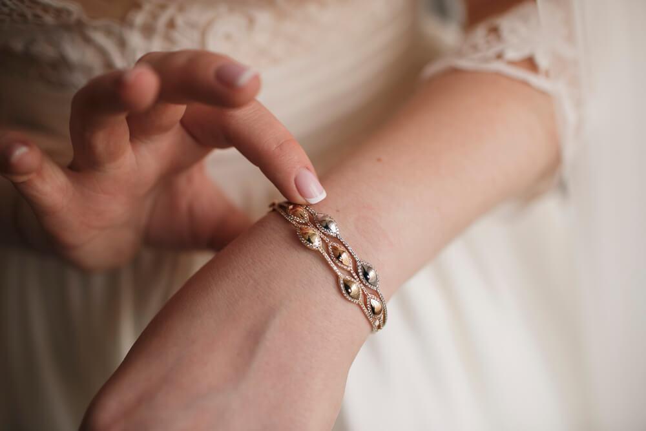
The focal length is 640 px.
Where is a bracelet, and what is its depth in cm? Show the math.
Pixel: (338, 259)
Opposite edges: (290, 202), (387, 318)
Size in pixels = √((387 − 290)² + (318 − 202)²) = 151 px
True size ≈ 5.4 cm
Distance from the camera = focal length × true size / size in pixels = 640 × 5.4 / 151 = 22.9 cm
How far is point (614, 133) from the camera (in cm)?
31.0
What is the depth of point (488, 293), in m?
0.320
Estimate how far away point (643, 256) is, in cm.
30.9
